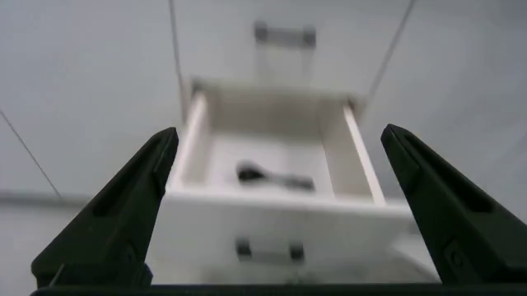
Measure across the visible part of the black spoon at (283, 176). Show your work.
True size ≈ 16.9 cm
Opposite edges: (237, 171), (312, 180)
Apparent size = √((312 - 237)² + (180 - 171)²) = 76 px
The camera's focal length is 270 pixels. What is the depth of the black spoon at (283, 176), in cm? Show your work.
Distance = focal length × true size / apparent size = 270 × 16.9 / 76 = 60.0 cm
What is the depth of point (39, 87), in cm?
53.0
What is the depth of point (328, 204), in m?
0.34
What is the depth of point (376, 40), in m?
0.47
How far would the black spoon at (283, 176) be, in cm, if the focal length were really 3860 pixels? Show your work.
Distance = focal length × true size / apparent size = 3860 × 16.9 / 76 = 858.3 cm
